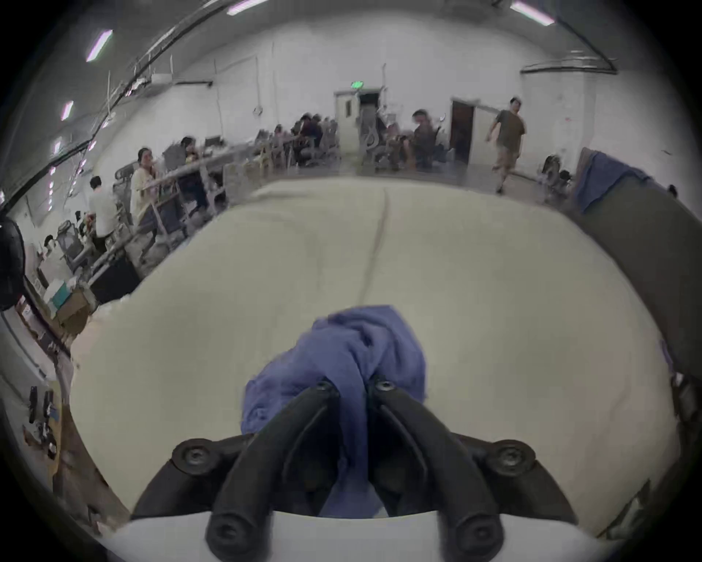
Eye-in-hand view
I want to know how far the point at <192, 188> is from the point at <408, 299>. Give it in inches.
108.7
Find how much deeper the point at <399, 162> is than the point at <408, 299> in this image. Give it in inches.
123.0
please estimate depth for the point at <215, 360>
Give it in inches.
11.3
